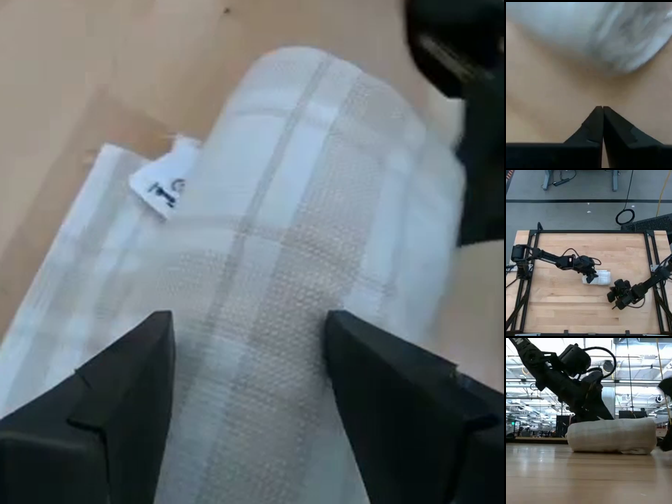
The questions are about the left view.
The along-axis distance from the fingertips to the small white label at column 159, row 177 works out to 3.3 inches.
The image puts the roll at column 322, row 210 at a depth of 5.1 inches.
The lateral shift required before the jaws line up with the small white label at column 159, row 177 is 1.1 inches to the left.
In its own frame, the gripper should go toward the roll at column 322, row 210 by 0.8 inches to the right and 0.9 inches up.
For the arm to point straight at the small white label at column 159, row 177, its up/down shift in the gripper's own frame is 0.9 inches up.
